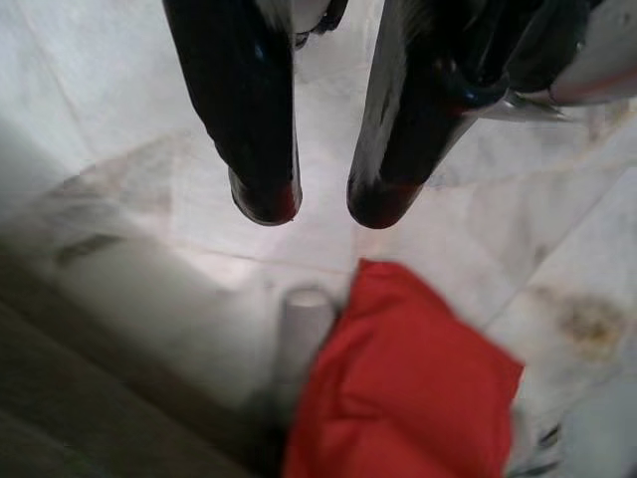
| the pillow near <397, 388> distance to camera | 0.531 m |
| front-most of the point at <487, 411>, the point at <233, 183> | The point at <233, 183> |
| the point at <192, 168> depth estimate | 0.609 m |
| farther one between the point at <592, 344> and the white sofa leg near <304, 329> | The point at <592, 344> |
